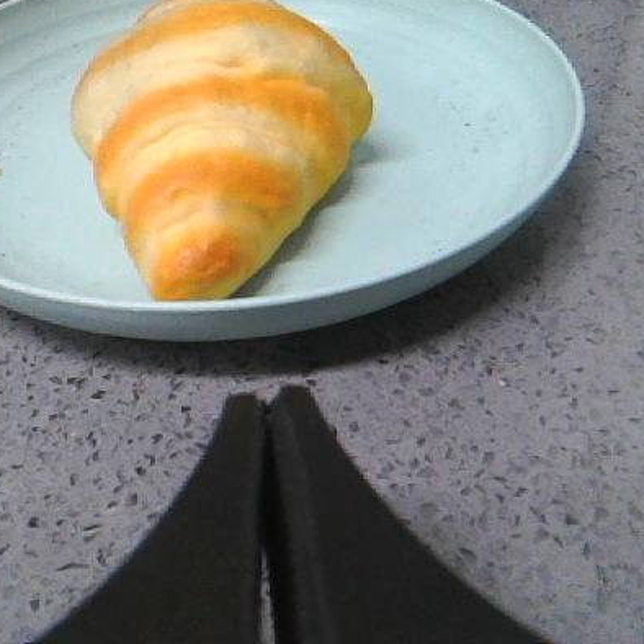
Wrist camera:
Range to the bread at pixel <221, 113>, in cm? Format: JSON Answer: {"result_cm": 19.6}
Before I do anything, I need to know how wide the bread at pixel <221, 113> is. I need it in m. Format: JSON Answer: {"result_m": 0.073}
